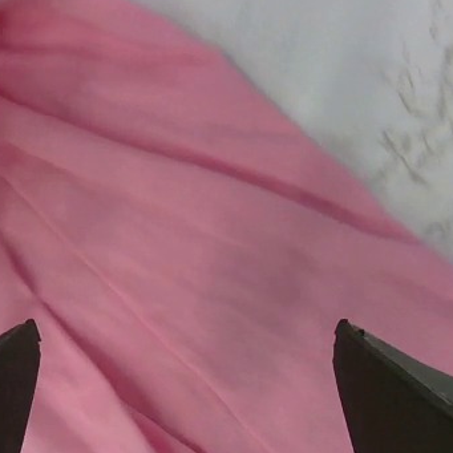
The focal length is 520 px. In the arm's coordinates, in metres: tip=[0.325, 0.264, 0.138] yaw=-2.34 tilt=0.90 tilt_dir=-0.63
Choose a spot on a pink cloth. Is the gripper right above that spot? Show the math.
Pink cloth: at (5, 150)
Where the gripper would land: (226, 312)
Gap right in the picture ≈ -0.113 m
Gap up in the picture ≈ 0.084 m
Picture right, in the arm's axes = (cos(yaw), sin(yaw)) = (cos(-2.34), sin(-2.34)) = (-0.696, -0.718)
Picture up, in the arm's axes = (-sin(yaw), cos(yaw)) = (0.718, -0.696)
Move = gap right × picture right + gap up × picture up = -0.113 × (-0.696, -0.718) + 0.084 × (0.718, -0.696) = (0.139, 0.023) m
Goal = tip + move = (0.325, 0.264) + (0.139, 0.023) = (0.464, 0.287) m
Distance to move = √(0.139² + 0.023²) = 0.141 m
Lined up (within 0.02 m)? 0.141 ≥ 0.02, so no
